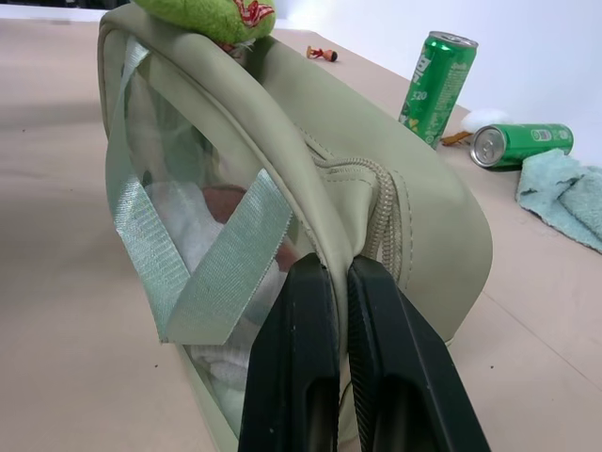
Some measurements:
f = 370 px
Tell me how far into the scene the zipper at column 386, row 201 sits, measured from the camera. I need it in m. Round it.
0.11
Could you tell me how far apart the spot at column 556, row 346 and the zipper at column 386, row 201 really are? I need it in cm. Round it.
26
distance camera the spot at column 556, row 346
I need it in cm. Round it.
28
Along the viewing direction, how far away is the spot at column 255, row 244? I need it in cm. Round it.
12
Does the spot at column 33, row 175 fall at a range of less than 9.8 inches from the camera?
no
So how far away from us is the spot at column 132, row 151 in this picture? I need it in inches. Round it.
8
